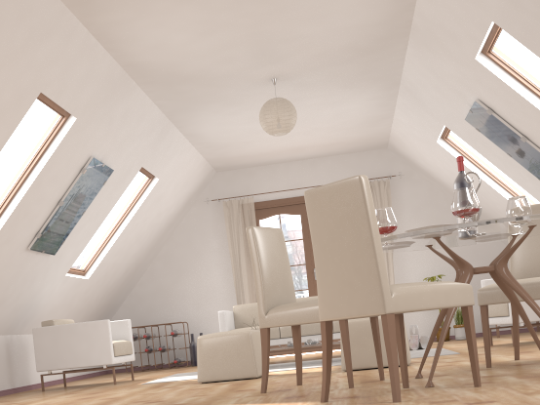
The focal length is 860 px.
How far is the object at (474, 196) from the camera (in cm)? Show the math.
Edge pixels: (474, 172), (469, 222)
Real size ≈ 26.6 cm
Size in the image = sqrt((474 - 469)^2 + (222 - 172)^2) = 50 px
Depth = focal length * real size / size in the image = 860 * 26.6 / 50 = 457.5 cm
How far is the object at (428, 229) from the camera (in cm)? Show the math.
Edge pixels: (406, 230), (453, 229)
Real size ≈ 23.8 cm
Size in the image = sqrt((453 - 406)^2 + (230 - 229)^2) = 47 px
Depth = focal length * real size / size in the image = 860 * 23.8 / 47 = 435.5 cm
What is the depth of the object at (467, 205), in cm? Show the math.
Edge pixels: (465, 187), (465, 222)
Real size ≈ 17.2 cm
Size in the image = 222 - 187 = 35 px
Depth = focal length * real size / size in the image = 860 * 17.2 / 35 = 422.6 cm
